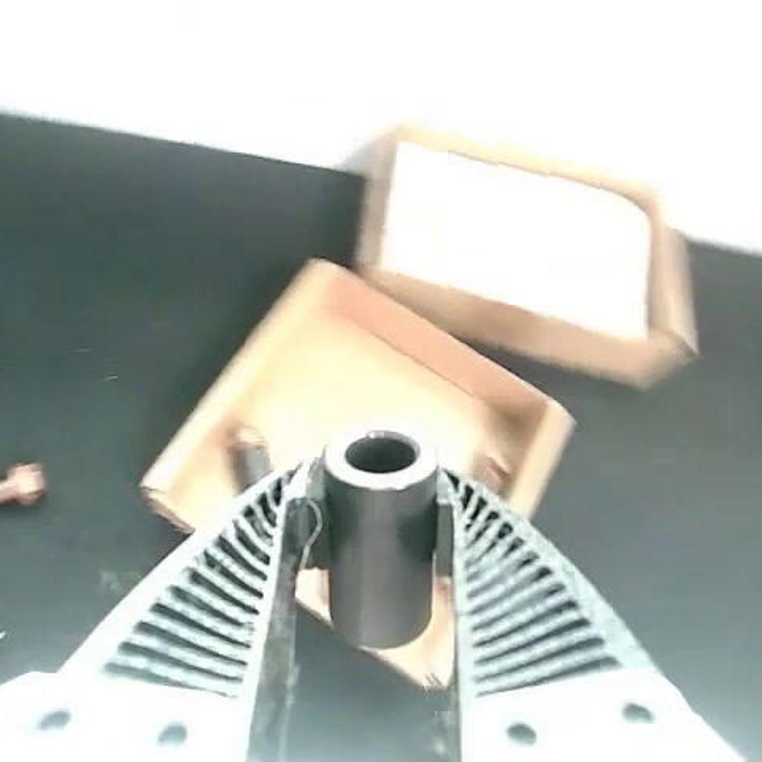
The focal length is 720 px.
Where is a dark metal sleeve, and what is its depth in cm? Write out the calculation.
Location: (367, 599)
Endpoints: (380, 431), (380, 646)
Size in pixels = 646 − 431 = 215 px
Physical size ≈ 4.0 cm
Depth = focal length × physical size / size in pixels = 720 × 4.0 / 215 = 13.4 cm
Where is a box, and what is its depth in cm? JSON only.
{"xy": [638, 361], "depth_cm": 42.2}
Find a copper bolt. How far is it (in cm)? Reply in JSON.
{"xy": [24, 484], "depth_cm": 34.5}
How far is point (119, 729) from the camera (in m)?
0.073
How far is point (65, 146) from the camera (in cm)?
44.5
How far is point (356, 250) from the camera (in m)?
0.456
